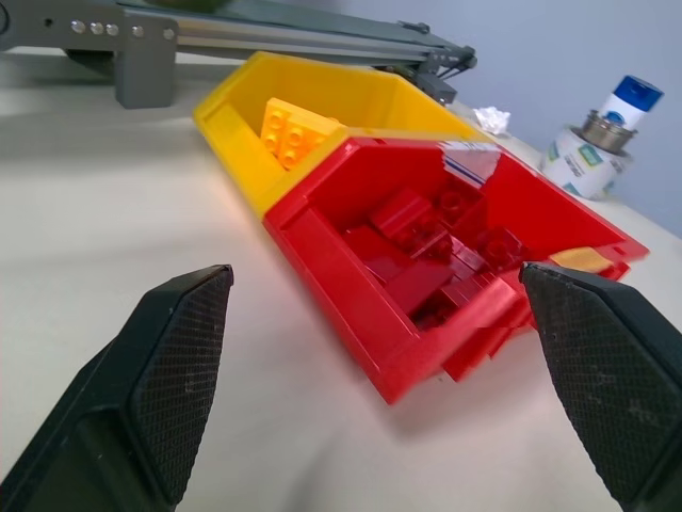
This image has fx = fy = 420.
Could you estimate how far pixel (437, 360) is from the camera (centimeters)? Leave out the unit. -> 15.0
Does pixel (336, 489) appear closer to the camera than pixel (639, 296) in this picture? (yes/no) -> No
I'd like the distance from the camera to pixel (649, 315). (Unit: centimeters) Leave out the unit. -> 6.9
